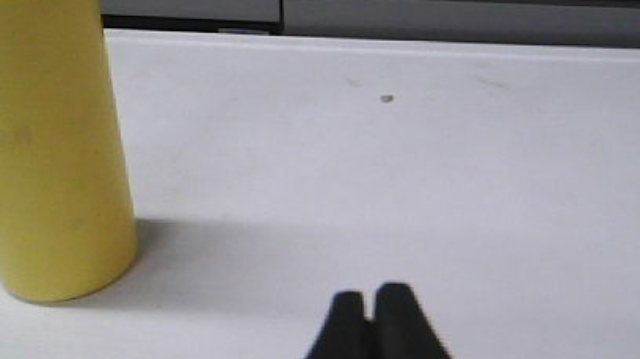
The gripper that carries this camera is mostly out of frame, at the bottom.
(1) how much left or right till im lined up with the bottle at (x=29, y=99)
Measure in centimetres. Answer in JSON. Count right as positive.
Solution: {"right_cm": -13.0}
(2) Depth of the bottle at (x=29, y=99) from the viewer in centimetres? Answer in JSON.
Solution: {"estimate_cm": 28.5}
